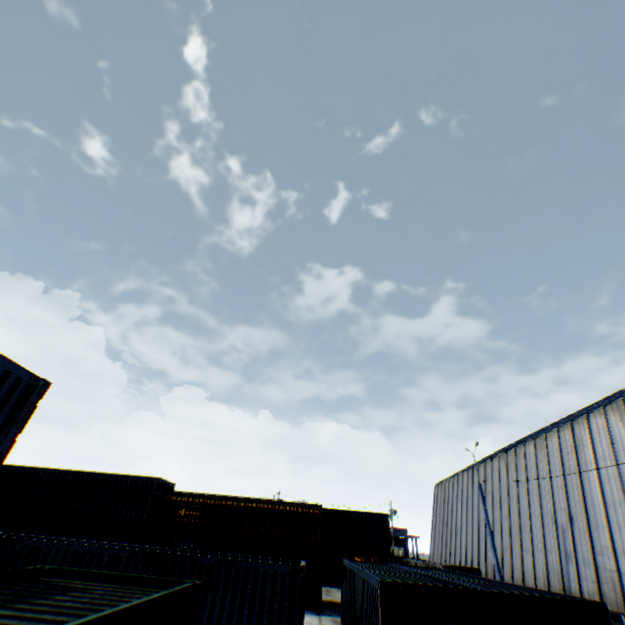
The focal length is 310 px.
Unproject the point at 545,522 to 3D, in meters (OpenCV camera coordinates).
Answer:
(15.71, 14.19, 21.08)

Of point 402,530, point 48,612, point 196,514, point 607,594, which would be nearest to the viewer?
point 48,612

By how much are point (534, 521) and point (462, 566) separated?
238 inches

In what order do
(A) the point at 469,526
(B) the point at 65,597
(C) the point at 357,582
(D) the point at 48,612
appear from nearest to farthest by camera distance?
1. (D) the point at 48,612
2. (B) the point at 65,597
3. (C) the point at 357,582
4. (A) the point at 469,526

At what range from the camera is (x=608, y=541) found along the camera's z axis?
1609 cm

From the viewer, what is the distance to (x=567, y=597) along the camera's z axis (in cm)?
741

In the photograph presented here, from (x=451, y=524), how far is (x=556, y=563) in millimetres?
18513

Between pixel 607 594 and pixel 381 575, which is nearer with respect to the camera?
pixel 381 575

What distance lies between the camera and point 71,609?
3.12 metres

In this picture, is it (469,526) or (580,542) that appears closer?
(580,542)

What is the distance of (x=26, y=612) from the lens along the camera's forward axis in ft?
9.48

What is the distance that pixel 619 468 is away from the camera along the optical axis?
1666 cm

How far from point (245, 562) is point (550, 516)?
21650 millimetres

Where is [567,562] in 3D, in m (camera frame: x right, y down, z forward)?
(15.07, 14.78, 18.44)

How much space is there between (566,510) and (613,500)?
11.9ft

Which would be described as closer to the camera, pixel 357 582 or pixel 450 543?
pixel 357 582

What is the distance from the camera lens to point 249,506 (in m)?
24.2

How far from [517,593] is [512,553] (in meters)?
22.6

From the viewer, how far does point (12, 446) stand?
6.02 m

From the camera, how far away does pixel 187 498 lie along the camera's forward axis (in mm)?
24562

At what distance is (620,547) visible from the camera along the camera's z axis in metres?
15.5

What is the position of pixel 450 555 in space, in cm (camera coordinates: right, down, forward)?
(1503, 2640, 3400)

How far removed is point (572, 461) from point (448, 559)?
74.0 ft
